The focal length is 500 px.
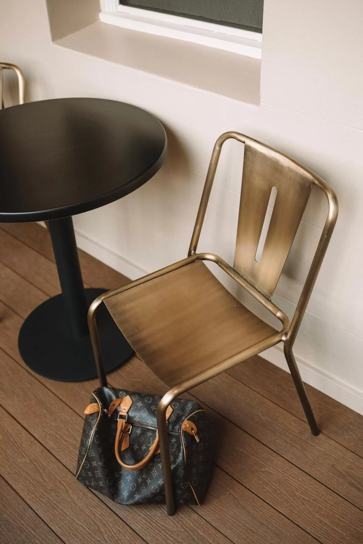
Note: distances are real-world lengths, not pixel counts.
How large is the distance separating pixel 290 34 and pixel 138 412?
108 cm

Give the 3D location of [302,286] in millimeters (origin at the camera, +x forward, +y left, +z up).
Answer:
(1523, -372, -43)

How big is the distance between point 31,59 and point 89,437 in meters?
1.44

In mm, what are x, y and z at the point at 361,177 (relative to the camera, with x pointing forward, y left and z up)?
(1223, -444, 233)

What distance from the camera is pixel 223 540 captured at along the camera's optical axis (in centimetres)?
134

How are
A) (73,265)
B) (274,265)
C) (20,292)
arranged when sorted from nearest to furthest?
(274,265) < (73,265) < (20,292)

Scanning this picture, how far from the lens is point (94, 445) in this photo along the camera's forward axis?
1.41m

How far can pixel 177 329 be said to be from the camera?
1.36 m

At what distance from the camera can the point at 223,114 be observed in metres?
1.43

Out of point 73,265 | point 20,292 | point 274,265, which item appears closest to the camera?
point 274,265

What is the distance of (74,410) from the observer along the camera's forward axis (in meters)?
1.68

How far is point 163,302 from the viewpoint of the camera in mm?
1435

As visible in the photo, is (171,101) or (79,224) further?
(79,224)

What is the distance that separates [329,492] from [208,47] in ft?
4.75

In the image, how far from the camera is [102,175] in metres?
1.34

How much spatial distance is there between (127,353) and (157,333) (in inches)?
20.7

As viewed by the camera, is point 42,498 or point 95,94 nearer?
point 42,498

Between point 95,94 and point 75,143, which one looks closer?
point 75,143

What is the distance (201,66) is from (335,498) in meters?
1.35

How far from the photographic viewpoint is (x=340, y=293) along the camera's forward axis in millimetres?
1449

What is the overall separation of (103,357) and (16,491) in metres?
0.53

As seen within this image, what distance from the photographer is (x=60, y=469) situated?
152 centimetres

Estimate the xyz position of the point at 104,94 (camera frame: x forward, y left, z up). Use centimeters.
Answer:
(177, 27, 63)
